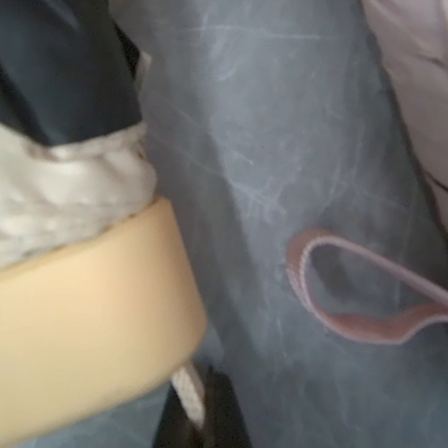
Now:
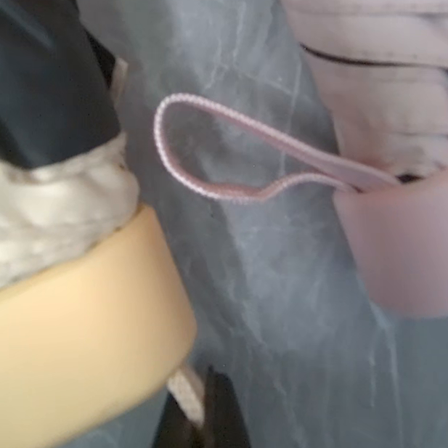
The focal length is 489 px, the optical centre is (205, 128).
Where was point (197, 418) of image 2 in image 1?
on the gripper
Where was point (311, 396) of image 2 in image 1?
out of view
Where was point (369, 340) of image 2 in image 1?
out of view
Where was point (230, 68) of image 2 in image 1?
[349, 185]
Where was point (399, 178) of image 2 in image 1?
out of view
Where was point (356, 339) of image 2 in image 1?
out of view
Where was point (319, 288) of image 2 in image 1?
[432, 416]
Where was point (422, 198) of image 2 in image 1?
out of view
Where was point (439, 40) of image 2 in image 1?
out of view
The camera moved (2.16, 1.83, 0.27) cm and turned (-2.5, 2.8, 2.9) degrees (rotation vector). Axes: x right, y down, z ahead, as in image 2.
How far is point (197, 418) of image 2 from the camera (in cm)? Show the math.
Same point in image 1: it moves with the camera, so can't triangulate
Depth by eye: about 8.2 cm
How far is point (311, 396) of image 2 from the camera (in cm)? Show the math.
Same point in image 1: out of view, so can't triangulate
Depth by eye: about 10.7 cm
